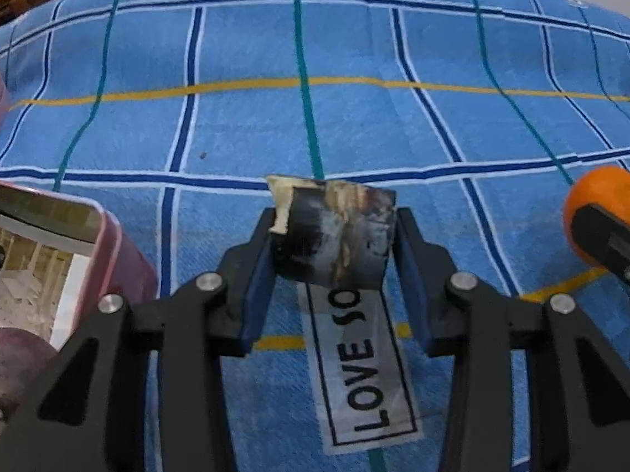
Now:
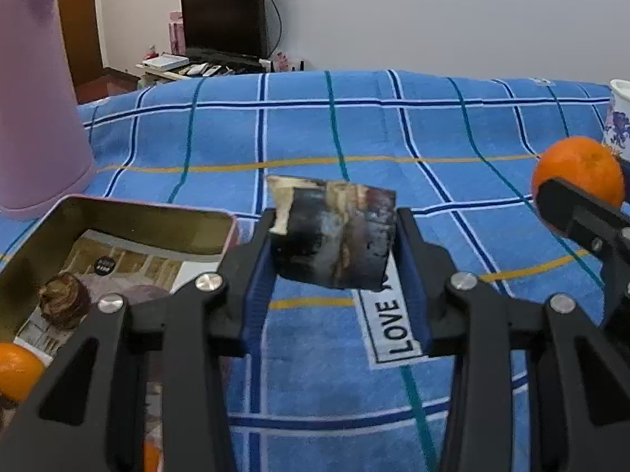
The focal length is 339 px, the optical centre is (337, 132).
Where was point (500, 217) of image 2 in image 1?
[524, 191]
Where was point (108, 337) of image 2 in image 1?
on the gripper
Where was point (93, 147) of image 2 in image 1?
[8, 78]
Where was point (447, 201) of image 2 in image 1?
[455, 159]
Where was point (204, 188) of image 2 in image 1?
[116, 125]
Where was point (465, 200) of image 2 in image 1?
[479, 159]
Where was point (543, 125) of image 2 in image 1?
[574, 56]
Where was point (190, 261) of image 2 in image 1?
[81, 254]
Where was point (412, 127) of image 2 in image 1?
[408, 37]
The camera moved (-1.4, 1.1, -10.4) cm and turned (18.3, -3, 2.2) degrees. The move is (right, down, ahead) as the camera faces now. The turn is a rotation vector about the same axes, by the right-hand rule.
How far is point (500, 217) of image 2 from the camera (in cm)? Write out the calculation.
Same point in image 1: (524, 191)
Lens distortion: too large to triangulate
Depth by eye ≈ 25.2 cm
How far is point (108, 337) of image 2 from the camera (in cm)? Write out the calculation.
Same point in image 1: it moves with the camera, so can't triangulate
Depth by eye ≈ 5.1 cm
